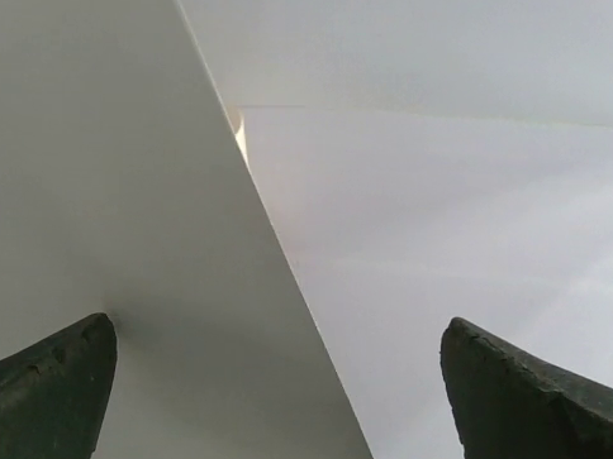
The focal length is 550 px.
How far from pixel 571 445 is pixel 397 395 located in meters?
0.801

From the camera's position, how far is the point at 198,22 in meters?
0.649

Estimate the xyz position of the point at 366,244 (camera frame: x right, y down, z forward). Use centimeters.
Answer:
(9.4, 2.5, 87.1)

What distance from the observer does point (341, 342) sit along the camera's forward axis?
2.831 ft

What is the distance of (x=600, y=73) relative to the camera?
0.710m

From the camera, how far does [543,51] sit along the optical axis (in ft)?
2.195

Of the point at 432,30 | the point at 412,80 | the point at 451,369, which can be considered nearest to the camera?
the point at 451,369

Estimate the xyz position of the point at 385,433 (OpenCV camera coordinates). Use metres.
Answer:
(0.123, 0.318, 0.841)

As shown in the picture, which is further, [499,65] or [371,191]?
[371,191]

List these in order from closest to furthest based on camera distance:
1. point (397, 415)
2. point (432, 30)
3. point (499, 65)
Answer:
1. point (432, 30)
2. point (499, 65)
3. point (397, 415)

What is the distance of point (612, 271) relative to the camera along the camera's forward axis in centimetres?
81.1

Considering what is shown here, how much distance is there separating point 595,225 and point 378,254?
1.055 feet

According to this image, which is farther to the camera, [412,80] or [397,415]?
[397,415]

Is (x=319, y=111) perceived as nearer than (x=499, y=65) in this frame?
No

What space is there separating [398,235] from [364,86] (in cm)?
23.2

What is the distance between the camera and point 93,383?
0.418 ft

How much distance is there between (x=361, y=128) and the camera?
89.0cm

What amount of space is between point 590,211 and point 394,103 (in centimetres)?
33.3

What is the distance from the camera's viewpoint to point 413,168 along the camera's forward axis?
872 millimetres

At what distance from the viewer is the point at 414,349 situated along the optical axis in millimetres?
846

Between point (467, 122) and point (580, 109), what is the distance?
0.514 ft

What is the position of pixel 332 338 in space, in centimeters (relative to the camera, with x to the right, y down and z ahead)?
(4.1, 17.4, 86.6)

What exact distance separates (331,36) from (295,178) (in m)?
0.276
